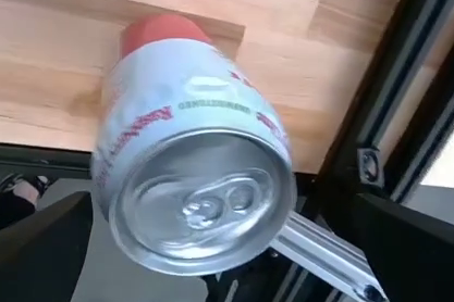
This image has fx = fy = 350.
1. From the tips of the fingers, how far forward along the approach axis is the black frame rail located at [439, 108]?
Close to 0.142 m.
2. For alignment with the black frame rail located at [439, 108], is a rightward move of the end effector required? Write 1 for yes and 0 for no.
1
